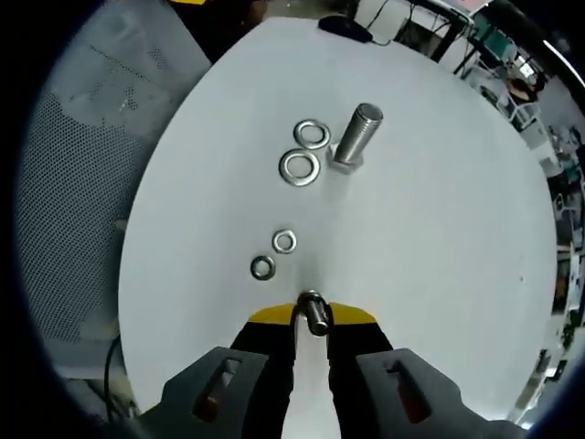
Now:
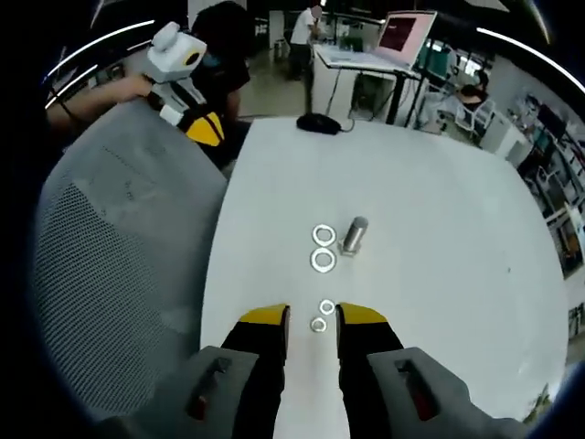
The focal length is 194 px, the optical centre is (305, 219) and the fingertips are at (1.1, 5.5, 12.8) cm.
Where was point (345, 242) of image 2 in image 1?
[340, 148]
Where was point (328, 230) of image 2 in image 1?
[320, 129]
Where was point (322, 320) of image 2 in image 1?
[272, 260]
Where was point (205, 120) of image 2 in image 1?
out of view
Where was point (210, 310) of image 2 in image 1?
[140, 214]
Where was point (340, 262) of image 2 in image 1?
[324, 177]
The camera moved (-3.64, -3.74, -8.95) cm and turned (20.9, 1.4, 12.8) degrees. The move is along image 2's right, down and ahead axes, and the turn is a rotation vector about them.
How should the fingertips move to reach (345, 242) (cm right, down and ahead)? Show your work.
Same point in image 1: (340, 148)
Lens distortion: too large to triangulate
Depth by eye ≈ 25.4 cm
Right of the camera ≈ 5.4 cm
Down from the camera ≈ 3.1 cm
From the fingertips = (right, down, depth) - fingertips = (5.4, 3.1, 25.4) - (1.1, 5.5, 12.8) = (4.3, -2.4, 12.6) cm
Between the fingers? no
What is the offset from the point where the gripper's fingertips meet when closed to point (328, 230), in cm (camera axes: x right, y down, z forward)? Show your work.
Same point in image 1: (320, 129)
Lens distortion: small
Without the rotation = (320, 129) rotated by (-20.9, -1.4, -12.8) degrees = (303, 205)
Shift in x = 303 - 328 = -25 px
Pixels from centre = 303 - 305 = -2 px
Depth = (focal length * move right - pixels from centre * move ahead) / shift = (194 * (-3.64) - (-2) * (-8.95)) / (-25) = (-706.16 - 17.9) / (-25) = -724.06 / (-25) = 29.0 cm
Right of the camera ≈ 3.4 cm
Down from the camera ≈ 1.8 cm
From the fingertips = (right, down, depth) - fingertips = (3.4, 1.8, 29.0) - (1.1, 5.5, 12.8) = (2.3, -3.7, 16.2) cm
Between the fingers? no
